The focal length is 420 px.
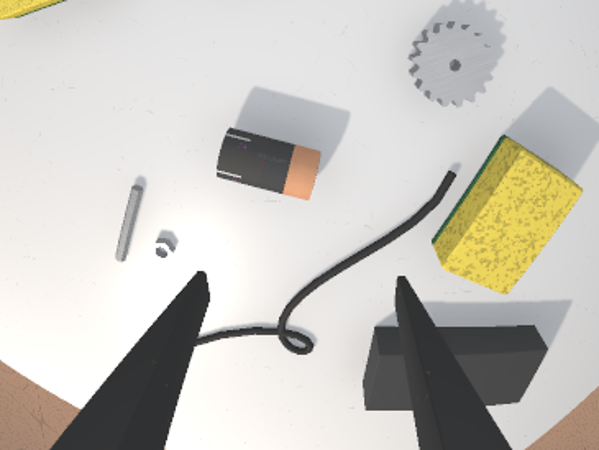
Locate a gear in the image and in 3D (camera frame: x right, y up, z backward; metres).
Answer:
(463, 66), at (0.100, 0.095, -0.227)

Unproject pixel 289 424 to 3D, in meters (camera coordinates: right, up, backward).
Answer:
(-0.016, -0.220, -0.427)

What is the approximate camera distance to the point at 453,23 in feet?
0.710

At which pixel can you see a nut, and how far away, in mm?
(160, 253), 321 mm

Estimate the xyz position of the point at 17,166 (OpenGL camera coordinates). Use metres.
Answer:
(-0.244, 0.039, -0.301)

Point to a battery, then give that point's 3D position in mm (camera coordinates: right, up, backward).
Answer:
[268, 163], at (-19, 37, -250)

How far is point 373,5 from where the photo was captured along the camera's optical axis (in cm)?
22.8

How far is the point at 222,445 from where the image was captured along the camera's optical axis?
1.512 feet

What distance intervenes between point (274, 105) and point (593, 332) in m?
0.385

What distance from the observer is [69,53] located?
10.00 inches

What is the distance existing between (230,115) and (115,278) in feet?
0.603

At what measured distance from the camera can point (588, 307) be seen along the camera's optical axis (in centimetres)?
33.5

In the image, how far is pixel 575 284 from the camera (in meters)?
0.322

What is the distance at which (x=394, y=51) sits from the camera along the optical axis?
241mm

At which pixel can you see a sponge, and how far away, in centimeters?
(504, 217), 25.1 centimeters

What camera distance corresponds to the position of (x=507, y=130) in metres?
0.259

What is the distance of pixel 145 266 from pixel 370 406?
22.7 centimetres
